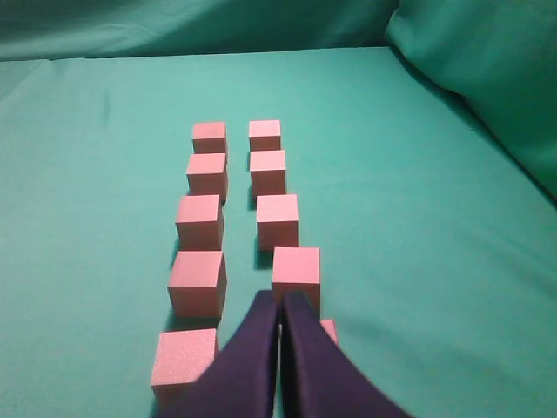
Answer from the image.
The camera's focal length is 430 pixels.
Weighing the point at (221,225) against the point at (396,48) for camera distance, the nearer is the point at (221,225).
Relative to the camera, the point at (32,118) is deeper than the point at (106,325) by 21.0 cm.
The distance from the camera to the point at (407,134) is 42.0 cm.
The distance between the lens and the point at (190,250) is 30.7 cm.
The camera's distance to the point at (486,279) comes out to 27.8 cm.
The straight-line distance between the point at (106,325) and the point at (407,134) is 31.2 cm.
